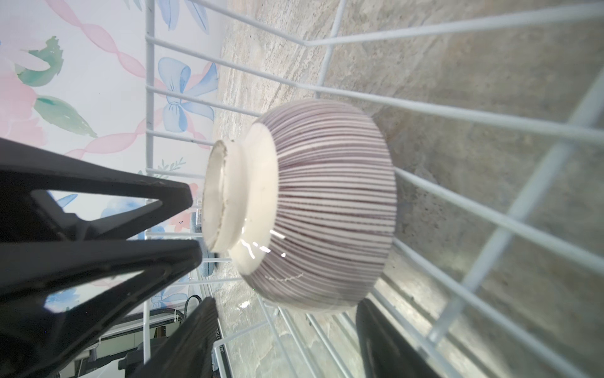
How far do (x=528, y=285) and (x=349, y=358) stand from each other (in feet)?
0.358

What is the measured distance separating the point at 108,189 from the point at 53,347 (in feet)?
0.197

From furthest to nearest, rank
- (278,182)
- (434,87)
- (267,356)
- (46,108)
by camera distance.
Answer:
1. (46,108)
2. (267,356)
3. (434,87)
4. (278,182)

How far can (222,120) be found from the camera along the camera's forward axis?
0.396m

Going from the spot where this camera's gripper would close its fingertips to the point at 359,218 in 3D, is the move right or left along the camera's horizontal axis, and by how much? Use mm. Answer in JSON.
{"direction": "right", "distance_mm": 27}

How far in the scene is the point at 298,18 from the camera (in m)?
0.195

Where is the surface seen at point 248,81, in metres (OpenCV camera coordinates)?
(-0.053, -0.140, 0.296)

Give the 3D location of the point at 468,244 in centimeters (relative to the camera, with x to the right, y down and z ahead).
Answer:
(7.7, 2.2, 8.9)

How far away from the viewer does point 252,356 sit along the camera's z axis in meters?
0.273

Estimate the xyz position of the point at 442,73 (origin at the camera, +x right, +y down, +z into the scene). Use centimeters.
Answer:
(7.2, -5.0, 9.7)

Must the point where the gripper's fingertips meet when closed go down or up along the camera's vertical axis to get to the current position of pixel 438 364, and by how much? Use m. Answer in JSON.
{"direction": "down", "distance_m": 0.026}

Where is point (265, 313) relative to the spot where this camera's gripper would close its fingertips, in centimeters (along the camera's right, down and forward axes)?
(-2.3, 8.2, 14.6)

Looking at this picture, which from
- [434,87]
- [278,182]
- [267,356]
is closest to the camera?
[278,182]

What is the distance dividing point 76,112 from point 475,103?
0.575 metres

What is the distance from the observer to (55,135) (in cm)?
39.5

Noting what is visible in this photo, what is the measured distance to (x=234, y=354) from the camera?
32.7 cm

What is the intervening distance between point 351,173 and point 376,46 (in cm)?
9.6

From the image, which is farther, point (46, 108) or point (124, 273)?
point (46, 108)

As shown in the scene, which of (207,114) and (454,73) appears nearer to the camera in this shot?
(454,73)

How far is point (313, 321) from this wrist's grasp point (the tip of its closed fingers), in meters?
0.093

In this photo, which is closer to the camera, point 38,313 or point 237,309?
point 38,313

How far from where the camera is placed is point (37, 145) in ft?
1.273

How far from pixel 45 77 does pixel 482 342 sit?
613mm

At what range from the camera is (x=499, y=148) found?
0.081 m

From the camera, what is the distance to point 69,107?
39.0cm

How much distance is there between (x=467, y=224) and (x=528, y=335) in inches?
1.50

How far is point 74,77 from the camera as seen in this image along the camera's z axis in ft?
1.245
